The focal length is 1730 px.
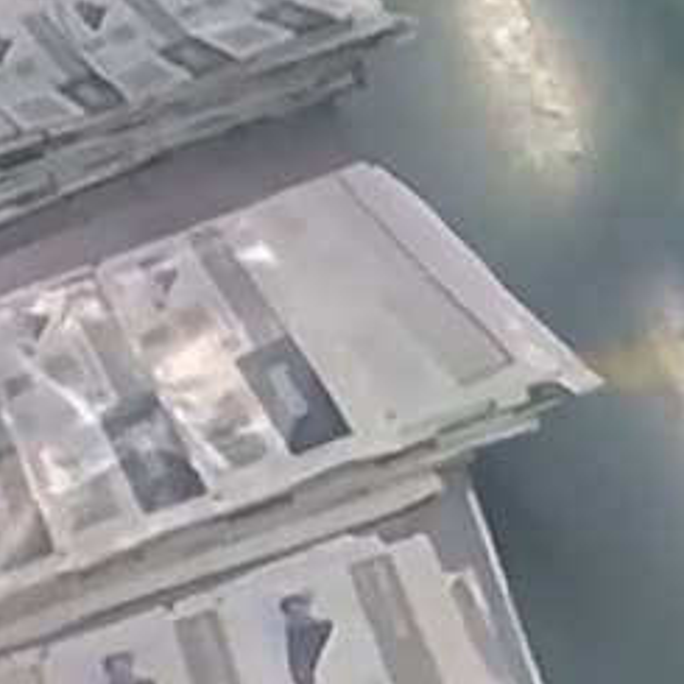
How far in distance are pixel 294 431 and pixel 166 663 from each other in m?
0.095

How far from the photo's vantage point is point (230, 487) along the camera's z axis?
46.8cm

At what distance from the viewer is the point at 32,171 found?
2.093 feet

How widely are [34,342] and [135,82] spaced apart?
16.0 cm

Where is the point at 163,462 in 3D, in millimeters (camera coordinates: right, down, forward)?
(-50, 33, 483)

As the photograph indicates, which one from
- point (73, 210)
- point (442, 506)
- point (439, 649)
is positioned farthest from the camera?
point (73, 210)

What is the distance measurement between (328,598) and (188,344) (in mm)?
136

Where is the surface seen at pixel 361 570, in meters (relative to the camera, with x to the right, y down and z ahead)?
(0.005, 0.055, 0.416)

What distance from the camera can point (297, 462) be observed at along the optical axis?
47.1cm

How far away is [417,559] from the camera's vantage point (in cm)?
41.6

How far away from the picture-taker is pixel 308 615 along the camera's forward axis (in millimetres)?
409

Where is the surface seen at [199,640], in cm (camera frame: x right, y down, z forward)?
(-3.4, 7.0, 41.0)

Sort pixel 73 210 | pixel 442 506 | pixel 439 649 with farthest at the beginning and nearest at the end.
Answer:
pixel 73 210
pixel 442 506
pixel 439 649

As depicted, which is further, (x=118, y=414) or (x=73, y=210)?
(x=73, y=210)

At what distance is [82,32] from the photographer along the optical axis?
0.719 m

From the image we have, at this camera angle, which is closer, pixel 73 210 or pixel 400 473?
pixel 400 473

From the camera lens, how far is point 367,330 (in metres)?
0.521

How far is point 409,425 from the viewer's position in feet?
1.581

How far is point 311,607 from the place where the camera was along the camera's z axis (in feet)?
1.345

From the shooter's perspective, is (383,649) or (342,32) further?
(342,32)

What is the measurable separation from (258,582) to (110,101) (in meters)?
0.277

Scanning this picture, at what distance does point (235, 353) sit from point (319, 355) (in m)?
0.025

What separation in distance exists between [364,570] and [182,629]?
45 millimetres
